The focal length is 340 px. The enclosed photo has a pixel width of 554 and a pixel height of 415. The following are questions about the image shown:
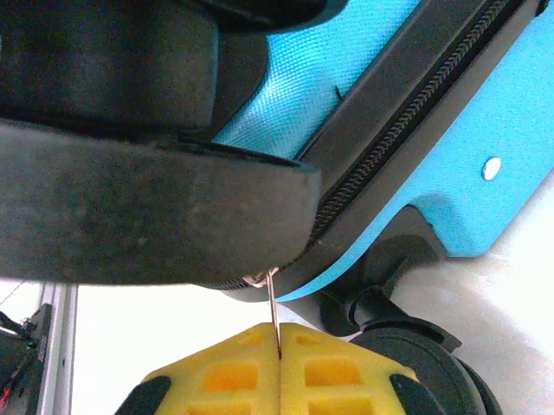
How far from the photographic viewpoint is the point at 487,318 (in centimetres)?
15.5

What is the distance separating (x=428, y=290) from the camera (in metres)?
0.179

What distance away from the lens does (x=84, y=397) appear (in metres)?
0.308

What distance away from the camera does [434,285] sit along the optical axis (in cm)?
17.8

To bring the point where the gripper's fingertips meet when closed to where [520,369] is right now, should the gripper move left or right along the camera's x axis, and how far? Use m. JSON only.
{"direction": "right", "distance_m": 0.098}

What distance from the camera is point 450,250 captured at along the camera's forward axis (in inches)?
6.94

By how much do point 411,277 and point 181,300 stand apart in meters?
0.207

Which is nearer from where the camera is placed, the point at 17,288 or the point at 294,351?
the point at 294,351

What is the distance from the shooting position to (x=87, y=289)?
0.458 m

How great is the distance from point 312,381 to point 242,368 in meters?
0.016

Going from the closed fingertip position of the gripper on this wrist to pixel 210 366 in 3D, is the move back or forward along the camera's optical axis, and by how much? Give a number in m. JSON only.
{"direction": "back", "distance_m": 0.024}

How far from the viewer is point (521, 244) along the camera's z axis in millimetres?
165

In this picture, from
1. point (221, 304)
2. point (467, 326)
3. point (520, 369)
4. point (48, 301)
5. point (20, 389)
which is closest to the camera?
point (520, 369)

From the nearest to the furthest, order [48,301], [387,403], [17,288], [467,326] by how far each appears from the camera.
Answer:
[387,403]
[467,326]
[48,301]
[17,288]

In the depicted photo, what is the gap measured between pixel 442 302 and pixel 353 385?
126 mm

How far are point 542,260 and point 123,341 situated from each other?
1.101ft

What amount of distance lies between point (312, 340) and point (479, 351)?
0.112 m

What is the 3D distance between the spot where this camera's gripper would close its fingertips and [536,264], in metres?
0.135

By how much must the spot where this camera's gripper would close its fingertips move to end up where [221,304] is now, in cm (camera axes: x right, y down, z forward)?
(-4.6, 4.0, 18.0)

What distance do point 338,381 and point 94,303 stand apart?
0.425m

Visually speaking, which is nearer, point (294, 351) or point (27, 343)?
point (294, 351)

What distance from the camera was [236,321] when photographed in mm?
251

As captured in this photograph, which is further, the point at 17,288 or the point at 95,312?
the point at 17,288

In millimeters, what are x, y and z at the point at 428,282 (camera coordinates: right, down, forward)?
(81, 38, 182)

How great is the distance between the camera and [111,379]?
29.9 centimetres

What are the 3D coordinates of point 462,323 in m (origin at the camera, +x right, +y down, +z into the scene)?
(0.088, 0.053, 0.159)

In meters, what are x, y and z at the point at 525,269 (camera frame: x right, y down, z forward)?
(0.116, 0.027, 0.158)
